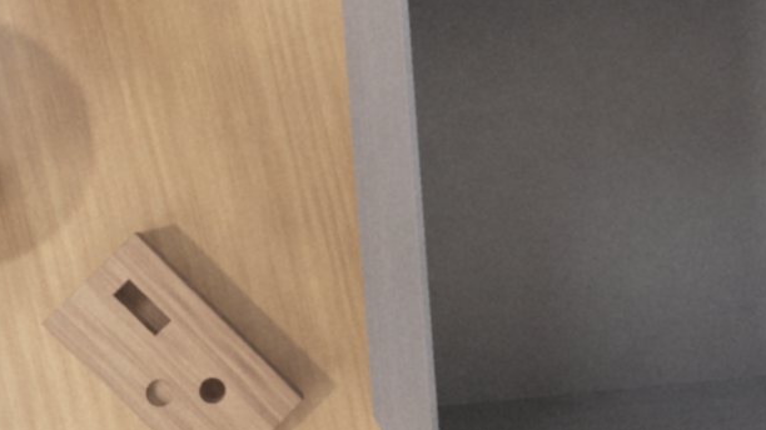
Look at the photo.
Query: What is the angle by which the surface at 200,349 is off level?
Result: 0 degrees
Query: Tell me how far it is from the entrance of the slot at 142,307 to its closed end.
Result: 1.1 cm
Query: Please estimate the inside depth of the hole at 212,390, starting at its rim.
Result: 1.0 cm
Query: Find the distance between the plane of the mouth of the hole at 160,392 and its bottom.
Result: 0.3 cm
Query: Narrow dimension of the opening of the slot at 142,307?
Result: 0.9 cm
